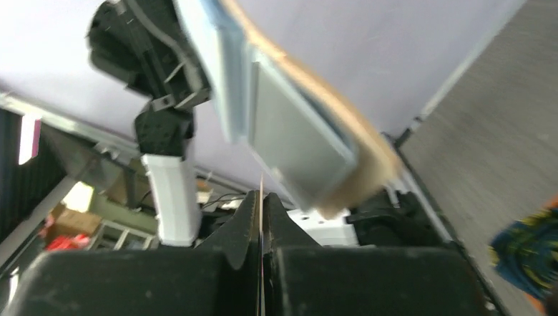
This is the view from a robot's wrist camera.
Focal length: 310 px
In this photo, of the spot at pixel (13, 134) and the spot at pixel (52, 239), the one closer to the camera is the spot at pixel (13, 134).
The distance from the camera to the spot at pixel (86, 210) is 3.87 m.
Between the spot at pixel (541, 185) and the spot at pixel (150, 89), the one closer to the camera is the spot at pixel (150, 89).
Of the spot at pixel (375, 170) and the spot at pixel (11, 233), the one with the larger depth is the spot at pixel (11, 233).
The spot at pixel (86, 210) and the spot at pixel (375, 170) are 4.57 m apart.
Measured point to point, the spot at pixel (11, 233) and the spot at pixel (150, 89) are 4.38 m apart.
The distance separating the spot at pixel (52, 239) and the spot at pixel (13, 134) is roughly 1.34 m.
